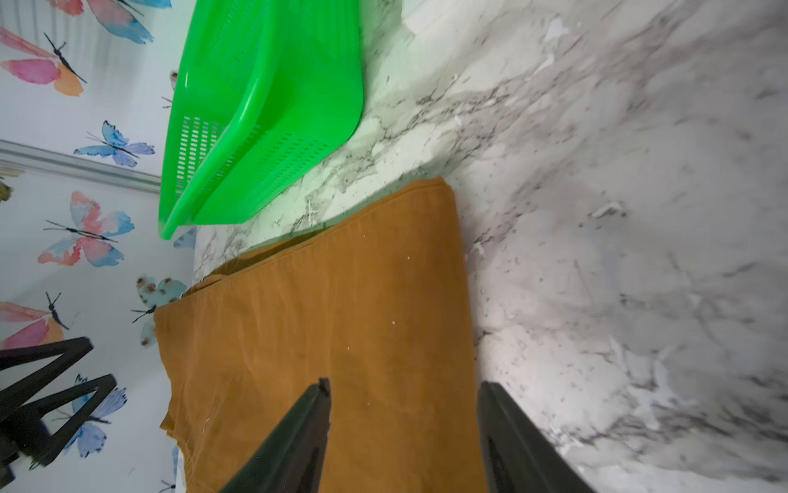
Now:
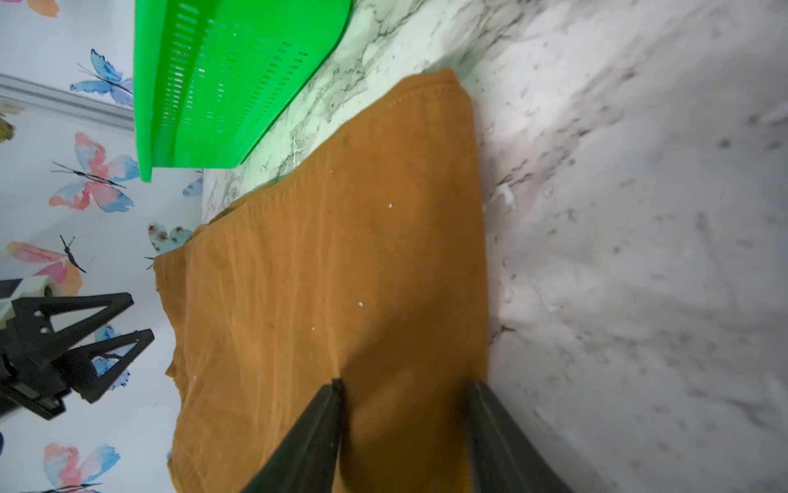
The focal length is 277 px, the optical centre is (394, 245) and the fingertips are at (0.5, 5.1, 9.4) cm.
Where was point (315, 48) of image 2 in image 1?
[334, 141]
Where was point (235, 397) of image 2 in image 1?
[261, 427]
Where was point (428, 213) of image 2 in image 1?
[434, 261]
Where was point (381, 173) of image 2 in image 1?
[401, 238]
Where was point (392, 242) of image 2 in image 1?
[411, 281]
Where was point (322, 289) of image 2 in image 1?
[358, 317]
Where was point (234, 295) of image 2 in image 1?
[257, 335]
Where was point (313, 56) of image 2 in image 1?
[332, 146]
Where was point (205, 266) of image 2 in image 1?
[223, 312]
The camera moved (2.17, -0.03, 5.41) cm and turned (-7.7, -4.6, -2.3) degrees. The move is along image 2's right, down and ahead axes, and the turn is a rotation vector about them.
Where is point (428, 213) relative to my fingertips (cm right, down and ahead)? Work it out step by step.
Match in image 1: (434, 261)
Lens distortion: small
Without the rotation = (434, 261) rotated by (7.7, 4.6, 2.3) degrees = (457, 226)
Disparity in x = 457 - 428 = 29 px
Pixels from centre = 457 - 394 = 63 px
Depth = (focal length * move right - pixels from centre * move ahead) / disparity = (277 * 2.17 - 63 * 5.41) / 29 = (601.09 - 340.83) / 29 = 260.26 / 29 = 9.0 cm
Right of the camera = (x - centre x) * depth / focal length = (428 - 394) * 9.0 / 277 = 1.1 cm
Down from the camera = (y - centre y) * depth / focal length = (213 - 245) * 9.0 / 277 = -1.0 cm
From the fingertips = (right, down, depth) - fingertips = (1.1, -1.0, 9.0) - (0.5, 5.1, 9.4) = (0.6, -6.1, -0.4) cm
Between the fingers? no
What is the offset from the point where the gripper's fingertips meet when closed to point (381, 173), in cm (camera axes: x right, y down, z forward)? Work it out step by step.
Match in image 1: (401, 238)
Lens distortion: small
Without the rotation = (401, 238) rotated by (7.7, 4.6, 2.3) degrees = (425, 201)
Disparity in x = 425 - 381 = 44 px
Pixels from centre = 425 - 394 = 31 px
Depth = (focal length * move right - pixels from centre * move ahead) / disparity = (277 * 2.17 - 31 * 5.41) / 44 = (601.09 - 167.71) / 44 = 433.38 / 44 = 9.8 cm
Right of the camera ≈ -0.5 cm
Down from the camera ≈ -2.4 cm
From the fingertips = (right, down, depth) - fingertips = (-0.5, -2.4, 9.8) - (0.5, 5.1, 9.4) = (-1.0, -7.5, 0.4) cm
Between the fingers? no
